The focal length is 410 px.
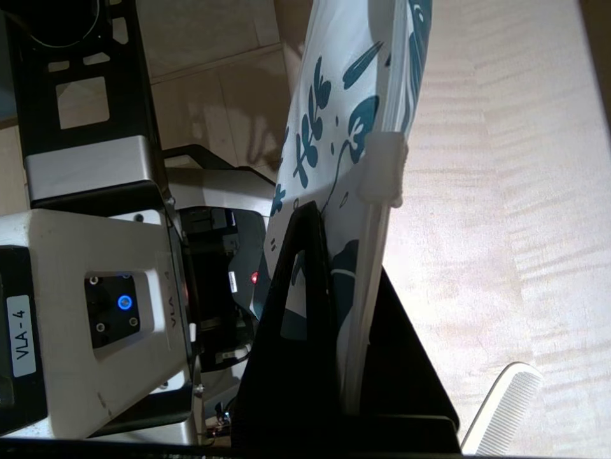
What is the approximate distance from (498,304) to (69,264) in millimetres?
283

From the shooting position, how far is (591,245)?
0.28m

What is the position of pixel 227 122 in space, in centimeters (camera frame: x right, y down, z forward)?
(-21.1, -28.8, 109.4)

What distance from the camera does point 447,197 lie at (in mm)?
292

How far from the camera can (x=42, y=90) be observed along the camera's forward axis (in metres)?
0.47

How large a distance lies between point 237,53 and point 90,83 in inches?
27.79

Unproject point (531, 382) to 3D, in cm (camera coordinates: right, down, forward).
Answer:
(14.9, 10.1, 27.7)

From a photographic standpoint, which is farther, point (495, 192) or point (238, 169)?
point (238, 169)

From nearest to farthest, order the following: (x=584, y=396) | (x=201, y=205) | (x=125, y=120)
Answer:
(x=584, y=396)
(x=125, y=120)
(x=201, y=205)

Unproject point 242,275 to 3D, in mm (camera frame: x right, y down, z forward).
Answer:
(-127, 92, 820)

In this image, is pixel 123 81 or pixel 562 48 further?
pixel 123 81

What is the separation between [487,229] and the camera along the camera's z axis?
28.9 cm

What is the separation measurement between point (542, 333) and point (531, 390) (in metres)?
0.04

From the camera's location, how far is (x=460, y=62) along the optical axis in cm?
29.8

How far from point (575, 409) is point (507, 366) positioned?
0.166ft

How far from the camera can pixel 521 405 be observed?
0.28 metres

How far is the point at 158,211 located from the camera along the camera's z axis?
0.46 meters

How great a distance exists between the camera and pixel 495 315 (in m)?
0.28

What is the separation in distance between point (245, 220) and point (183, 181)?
15.3cm

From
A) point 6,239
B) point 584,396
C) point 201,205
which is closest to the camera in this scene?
point 6,239

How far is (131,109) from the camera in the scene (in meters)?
0.47

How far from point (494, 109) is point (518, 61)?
0.04 metres

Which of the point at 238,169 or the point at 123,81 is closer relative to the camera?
the point at 123,81
